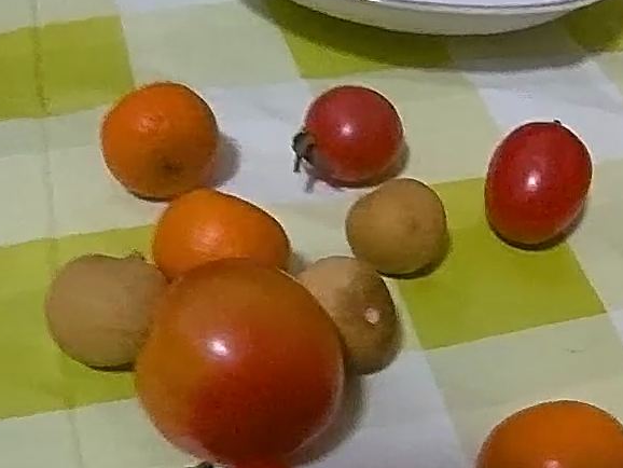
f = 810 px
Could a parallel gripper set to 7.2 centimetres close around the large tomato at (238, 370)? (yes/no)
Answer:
Yes
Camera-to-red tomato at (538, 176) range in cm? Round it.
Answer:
20 centimetres
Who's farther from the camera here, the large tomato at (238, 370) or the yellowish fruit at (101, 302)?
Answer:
The yellowish fruit
